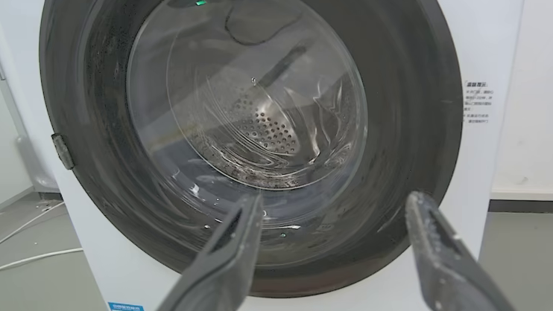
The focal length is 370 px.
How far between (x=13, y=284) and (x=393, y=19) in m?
1.17

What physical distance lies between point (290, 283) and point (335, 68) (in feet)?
0.96

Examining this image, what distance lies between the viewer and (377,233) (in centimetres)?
43.3

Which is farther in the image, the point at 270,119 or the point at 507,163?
the point at 507,163

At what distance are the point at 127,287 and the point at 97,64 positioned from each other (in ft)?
1.25

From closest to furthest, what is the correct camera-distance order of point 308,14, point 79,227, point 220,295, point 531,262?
point 220,295 → point 308,14 → point 79,227 → point 531,262

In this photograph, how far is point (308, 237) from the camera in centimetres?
48.0

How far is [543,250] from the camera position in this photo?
0.85m

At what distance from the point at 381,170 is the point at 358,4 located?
0.18 metres

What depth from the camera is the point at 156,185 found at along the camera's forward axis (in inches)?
20.68

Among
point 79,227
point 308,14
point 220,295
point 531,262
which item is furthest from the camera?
point 531,262

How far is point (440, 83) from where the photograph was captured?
345mm

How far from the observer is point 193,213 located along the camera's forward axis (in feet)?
1.72

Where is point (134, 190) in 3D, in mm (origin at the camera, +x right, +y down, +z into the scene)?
(-191, 49, 524)

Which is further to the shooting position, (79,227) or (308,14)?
(79,227)

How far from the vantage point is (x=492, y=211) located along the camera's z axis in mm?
1032

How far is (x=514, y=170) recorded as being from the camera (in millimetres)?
958

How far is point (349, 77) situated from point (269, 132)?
0.15 metres

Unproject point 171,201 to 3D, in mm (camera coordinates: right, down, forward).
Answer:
(-144, 64, 526)

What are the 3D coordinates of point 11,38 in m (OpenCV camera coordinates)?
(-0.325, -0.144, 0.500)

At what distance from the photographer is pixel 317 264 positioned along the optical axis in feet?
1.57

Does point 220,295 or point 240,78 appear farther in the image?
point 240,78

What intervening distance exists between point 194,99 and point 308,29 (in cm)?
18.5
